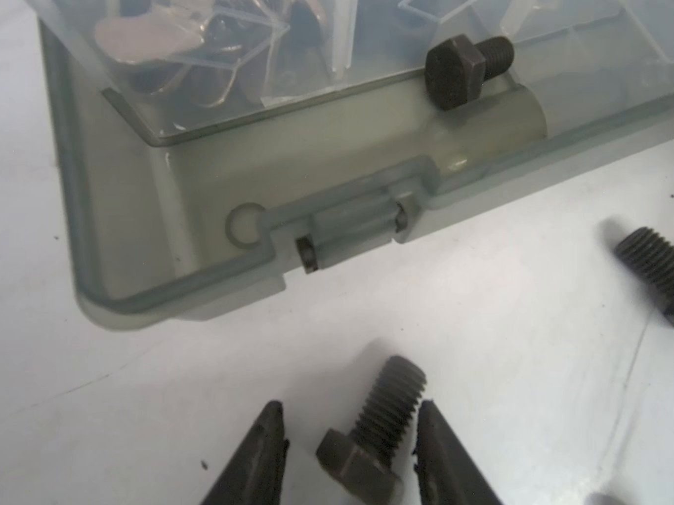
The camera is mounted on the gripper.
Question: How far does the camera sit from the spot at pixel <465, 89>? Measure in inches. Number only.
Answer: 4.5

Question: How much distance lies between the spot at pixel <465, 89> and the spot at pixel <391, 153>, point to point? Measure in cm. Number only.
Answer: 3.4

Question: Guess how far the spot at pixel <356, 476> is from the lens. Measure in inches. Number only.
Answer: 3.2

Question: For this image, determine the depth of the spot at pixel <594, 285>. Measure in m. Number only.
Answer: 0.117

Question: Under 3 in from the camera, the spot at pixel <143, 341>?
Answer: no

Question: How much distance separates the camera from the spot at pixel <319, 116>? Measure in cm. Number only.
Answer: 12.8

